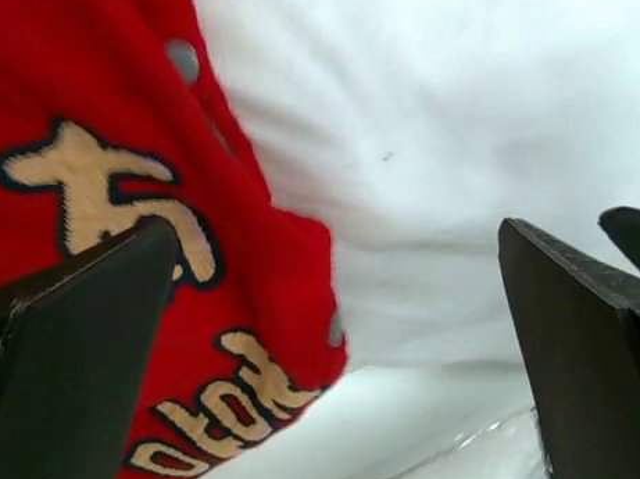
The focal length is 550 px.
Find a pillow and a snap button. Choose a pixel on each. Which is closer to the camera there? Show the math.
Pillow: at (443, 64), depth ≈ 23.7 cm
Snap button: at (181, 52), depth ≈ 18.8 cm
Comparison: 18.8 < 23.7
Answer: snap button
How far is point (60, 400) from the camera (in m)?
0.09
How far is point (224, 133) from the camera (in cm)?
20.0
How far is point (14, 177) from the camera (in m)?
0.17
